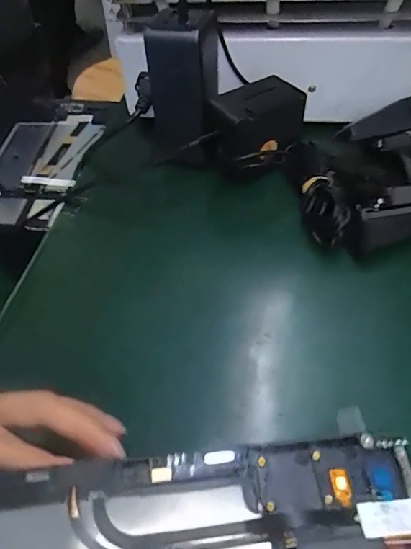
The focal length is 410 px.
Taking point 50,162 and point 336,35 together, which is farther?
point 50,162

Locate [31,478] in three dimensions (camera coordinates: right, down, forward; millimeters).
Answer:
(-67, 76, 162)

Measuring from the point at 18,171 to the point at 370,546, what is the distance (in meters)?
0.530

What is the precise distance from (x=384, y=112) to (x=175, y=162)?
7.89 inches

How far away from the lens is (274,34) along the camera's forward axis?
36.0cm

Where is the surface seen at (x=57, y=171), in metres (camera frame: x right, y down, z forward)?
(-0.189, -0.132, 0.505)

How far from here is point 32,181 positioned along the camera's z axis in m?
0.494

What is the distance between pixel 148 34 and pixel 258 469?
30.8 cm

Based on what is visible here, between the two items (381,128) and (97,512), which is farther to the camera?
(381,128)

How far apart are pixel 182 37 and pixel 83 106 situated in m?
0.321

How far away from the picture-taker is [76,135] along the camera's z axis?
0.549 meters

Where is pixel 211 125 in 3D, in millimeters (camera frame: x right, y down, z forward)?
(5, -135, 361)

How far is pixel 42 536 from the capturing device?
0.502 feet

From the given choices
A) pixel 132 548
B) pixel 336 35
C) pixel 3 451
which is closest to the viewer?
pixel 132 548

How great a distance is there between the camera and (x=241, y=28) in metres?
0.357

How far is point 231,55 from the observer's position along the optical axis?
1.226 feet

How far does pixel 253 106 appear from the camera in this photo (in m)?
0.338

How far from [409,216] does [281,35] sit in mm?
194

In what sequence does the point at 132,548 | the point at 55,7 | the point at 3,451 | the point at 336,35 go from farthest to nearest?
the point at 55,7, the point at 336,35, the point at 3,451, the point at 132,548

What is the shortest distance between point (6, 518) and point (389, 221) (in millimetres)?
295

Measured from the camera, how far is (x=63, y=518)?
0.156 metres

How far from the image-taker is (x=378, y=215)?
0.313m

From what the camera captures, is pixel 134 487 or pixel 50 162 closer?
pixel 134 487
